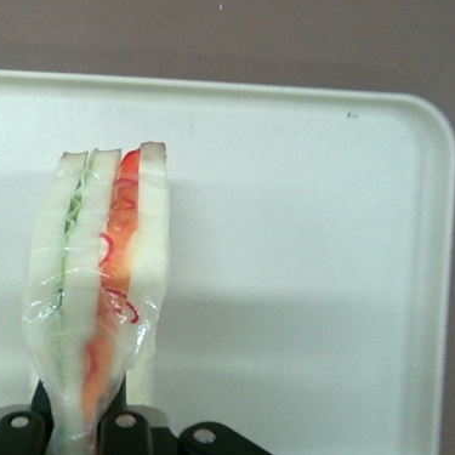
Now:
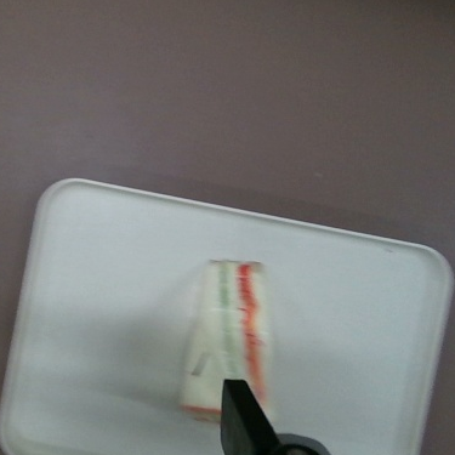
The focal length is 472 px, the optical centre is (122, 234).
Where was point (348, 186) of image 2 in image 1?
[272, 17]
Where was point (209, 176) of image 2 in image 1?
[38, 29]
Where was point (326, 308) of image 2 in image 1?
[264, 223]
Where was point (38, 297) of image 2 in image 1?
out of view
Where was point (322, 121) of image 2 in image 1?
out of view
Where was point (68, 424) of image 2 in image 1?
out of view
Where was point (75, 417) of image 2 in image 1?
out of view
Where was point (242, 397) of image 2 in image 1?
on the gripper
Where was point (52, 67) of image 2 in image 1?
out of view
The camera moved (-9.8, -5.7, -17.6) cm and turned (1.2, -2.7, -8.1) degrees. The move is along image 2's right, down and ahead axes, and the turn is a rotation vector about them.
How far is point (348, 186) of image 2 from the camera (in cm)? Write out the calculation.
Match in image 1: (272, 17)
Lens distortion: small
Corrected for the turn = (272, 17) rotated by (-1.2, 2.7, 8.1) degrees = (324, 50)
Parallax in y = 50 - 186 = -136 px
Pixels from centre = 50 - 234 = -184 px
Depth = (focal length * move down - pixels from centre * move ahead) / parallax = (472 * (-5.7) - (-184) * (-17.6)) / (-136) = (-2690.4 - 3238.4) / (-136) = -5928.8 / (-136) = 43.6 cm
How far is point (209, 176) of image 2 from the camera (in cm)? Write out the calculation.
Match in image 1: (38, 29)
Lens distortion: small
Corrected for the turn = (38, 29) rotated by (-1.2, 2.7, 8.1) degrees = (90, 34)
Parallax in y = 34 - 176 = -142 px
Pixels from centre = 34 - 234 = -200 px
Depth = (focal length * move down - pixels from centre * move ahead) / parallax = (472 * (-5.7) - (-200) * (-17.6)) / (-142) = (-2690.4 - 3520) / (-142) = -6210.4 / (-142) = 43.7 cm
